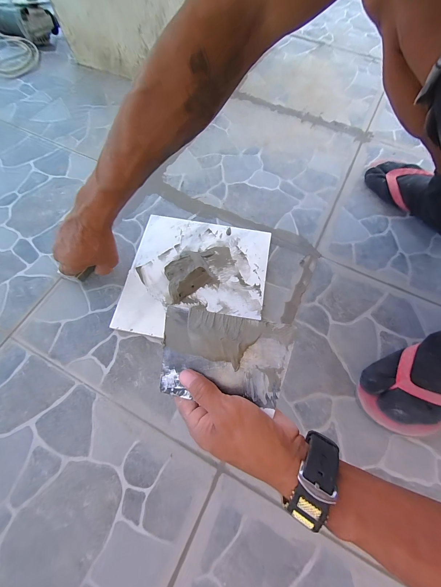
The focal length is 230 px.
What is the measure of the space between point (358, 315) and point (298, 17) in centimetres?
39.5

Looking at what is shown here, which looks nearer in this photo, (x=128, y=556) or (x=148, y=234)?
(x=128, y=556)

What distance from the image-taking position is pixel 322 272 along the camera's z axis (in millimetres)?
451

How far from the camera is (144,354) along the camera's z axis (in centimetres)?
38.9

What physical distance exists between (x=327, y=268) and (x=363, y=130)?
0.46 m

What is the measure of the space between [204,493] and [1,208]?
2.196 ft

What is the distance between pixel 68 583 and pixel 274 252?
21.93 inches

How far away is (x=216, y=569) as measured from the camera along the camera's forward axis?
0.29 meters

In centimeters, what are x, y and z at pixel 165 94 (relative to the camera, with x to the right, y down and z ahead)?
(-5.2, -19.0, 22.1)

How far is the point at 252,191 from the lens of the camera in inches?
21.02

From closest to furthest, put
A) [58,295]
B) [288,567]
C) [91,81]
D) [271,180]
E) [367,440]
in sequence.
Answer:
[288,567] < [367,440] < [58,295] < [271,180] < [91,81]

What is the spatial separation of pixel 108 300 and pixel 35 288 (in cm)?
14.0

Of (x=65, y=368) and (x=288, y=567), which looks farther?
(x=65, y=368)

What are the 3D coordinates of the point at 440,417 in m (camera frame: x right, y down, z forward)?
(0.313, 0.177, 0.332)

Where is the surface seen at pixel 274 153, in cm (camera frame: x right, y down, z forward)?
(13.3, -34.8, 57.8)

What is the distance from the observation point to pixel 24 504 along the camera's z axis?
308 millimetres

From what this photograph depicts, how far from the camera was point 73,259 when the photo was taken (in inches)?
12.70

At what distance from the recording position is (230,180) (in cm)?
54.1

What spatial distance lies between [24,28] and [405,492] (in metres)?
1.33

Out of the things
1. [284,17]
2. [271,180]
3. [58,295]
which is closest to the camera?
[284,17]

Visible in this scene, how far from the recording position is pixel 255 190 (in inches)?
21.06

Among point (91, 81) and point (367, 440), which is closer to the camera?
point (367, 440)

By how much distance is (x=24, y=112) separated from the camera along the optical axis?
624 millimetres
